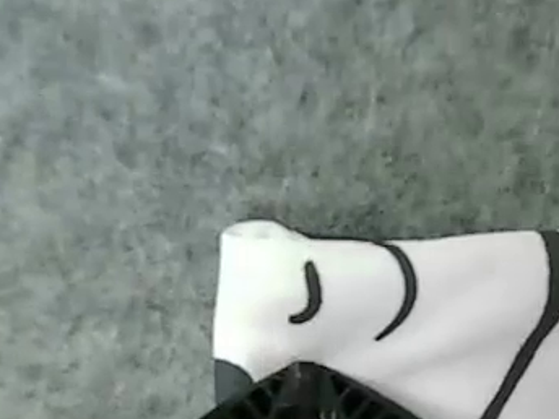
What's the distance from my viewpoint to the white shirt at pixel x=528, y=372? Give it in centimetres. Reply in plain English. Its depth is about 11.6 cm.
Tell me the distance from the viewpoint to point x=90, y=133. Give it in centimetres. Reply in plain English. The depth is 11.4 cm.
What distance is point x=143, y=56 from the camera at? Give it in centimetres. Reply in plain English. About 11.3 cm from the camera.
If I'm looking through this camera, how far away is point x=140, y=114? Give it in centimetres. Reply in plain English. Somewhere near 11.4 cm.
What depth would a depth sensor at the camera report for point x=350, y=220? Give it in centimetres. Reply in plain English. Looks like 11.7 cm.
